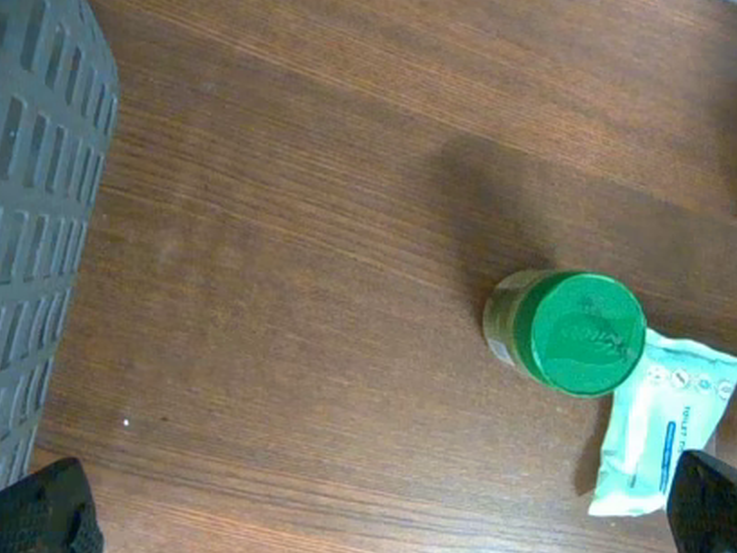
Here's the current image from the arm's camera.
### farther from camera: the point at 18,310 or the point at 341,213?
The point at 341,213.

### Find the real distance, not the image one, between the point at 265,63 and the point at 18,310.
I'd say 8 inches.

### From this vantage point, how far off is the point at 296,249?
15 inches, roughly.

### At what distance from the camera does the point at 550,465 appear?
Roughly 15 inches.

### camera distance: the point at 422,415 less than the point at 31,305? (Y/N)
N

